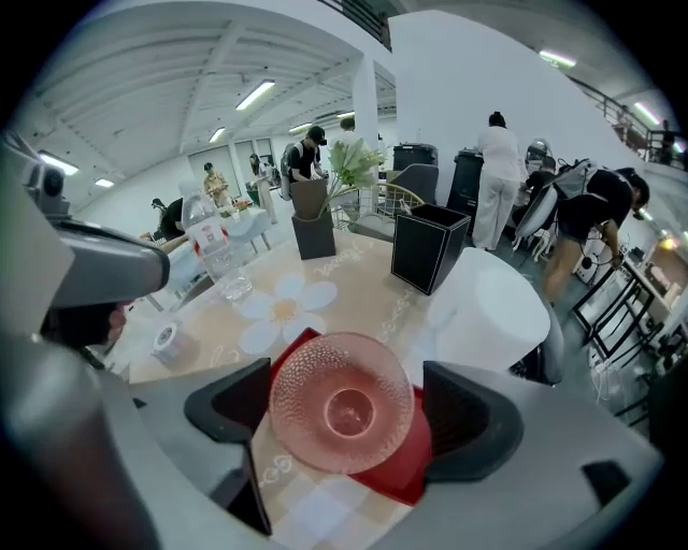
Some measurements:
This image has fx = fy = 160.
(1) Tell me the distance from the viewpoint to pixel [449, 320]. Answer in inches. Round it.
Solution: 6 inches
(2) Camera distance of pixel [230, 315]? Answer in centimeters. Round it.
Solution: 25 centimeters
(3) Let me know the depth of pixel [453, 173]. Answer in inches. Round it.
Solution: 72 inches
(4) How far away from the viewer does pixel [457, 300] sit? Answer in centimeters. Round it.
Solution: 15 centimeters
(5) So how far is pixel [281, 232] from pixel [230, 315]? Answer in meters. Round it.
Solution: 2.58 meters
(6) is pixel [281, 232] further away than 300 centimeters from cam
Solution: no
